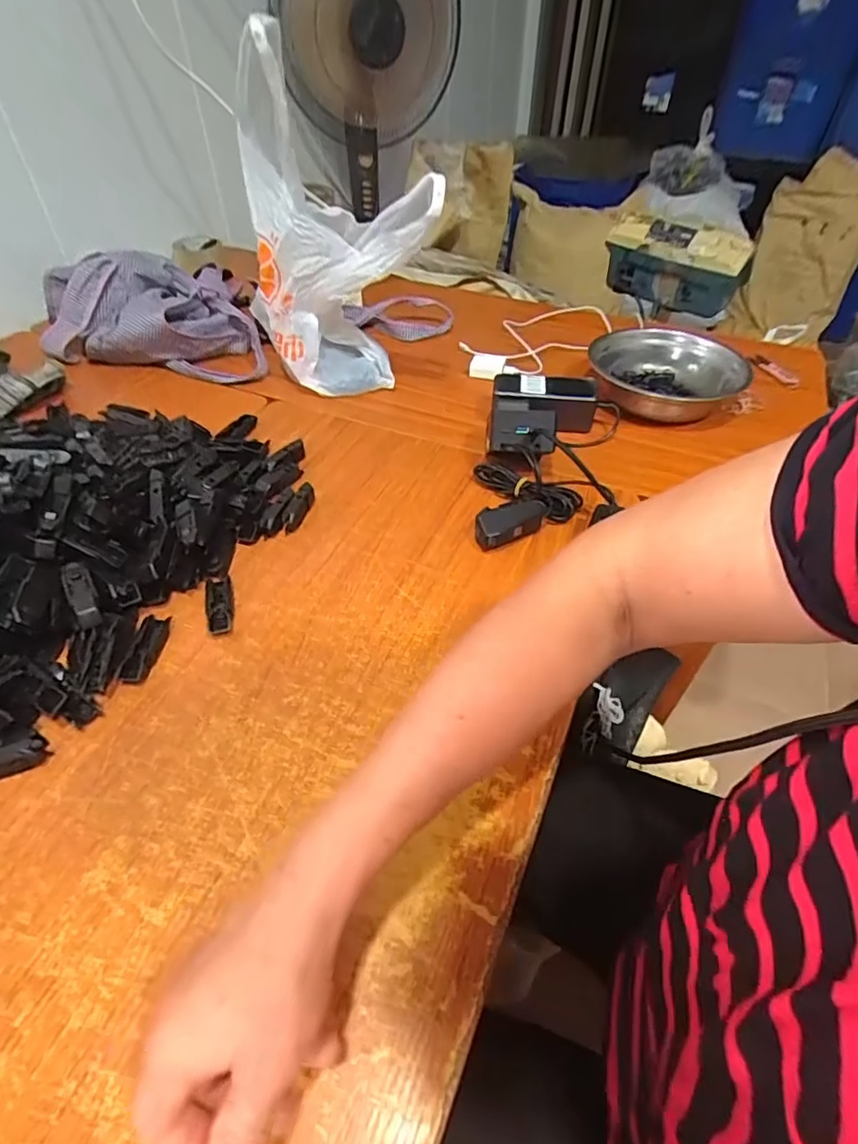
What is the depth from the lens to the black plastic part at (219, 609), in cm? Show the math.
Edge pixels: (218, 577), (221, 636)
Real span parallel to the image plane ≈ 5.4 cm
Span in the image = √((221 − 218)² + (636 − 577)²) = 59 px
Focal length ≈ 550 px
Distance from the camera = focal length × real span / span in the image = 550 × 5.4 / 59 = 50.3 cm
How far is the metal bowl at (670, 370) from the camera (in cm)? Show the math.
Edge pixels: (592, 375), (753, 375)
Real span parallel to the image plane ≈ 21.9 cm
Span in the image = 753 − 592 = 161 px
Distance from the camera = focal length × real span / span in the image = 550 × 21.9 / 161 = 74.8 cm
